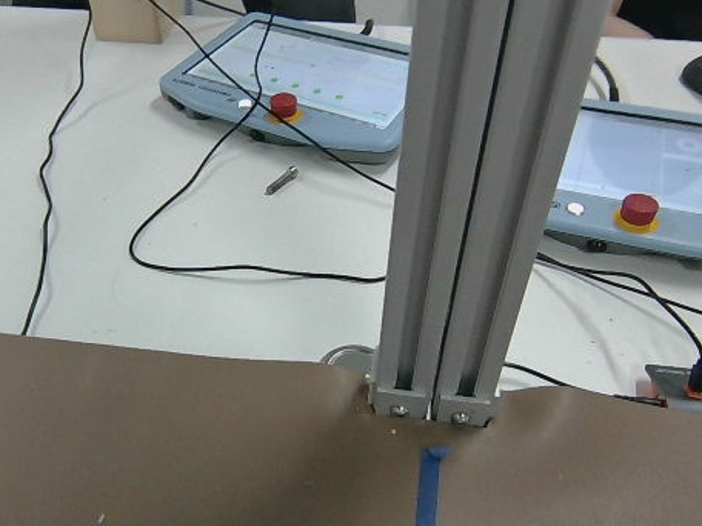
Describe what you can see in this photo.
A white table holds two blue-grey control panels with screens, along with several black cables and a small metal piece. Grey metal uprights stand in front of it on a brown surface. A strip of blue tape is stuck to the brown surface near their base.
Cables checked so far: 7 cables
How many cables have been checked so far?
7 cables
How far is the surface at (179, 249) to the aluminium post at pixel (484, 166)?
about 429 millimeters
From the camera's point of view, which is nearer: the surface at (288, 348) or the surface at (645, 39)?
the surface at (288, 348)
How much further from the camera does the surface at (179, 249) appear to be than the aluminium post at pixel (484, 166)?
about 373 millimeters
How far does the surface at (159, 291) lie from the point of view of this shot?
about 616 millimeters
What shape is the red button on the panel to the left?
It is round, with a flat top.
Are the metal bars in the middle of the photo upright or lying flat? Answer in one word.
Upright
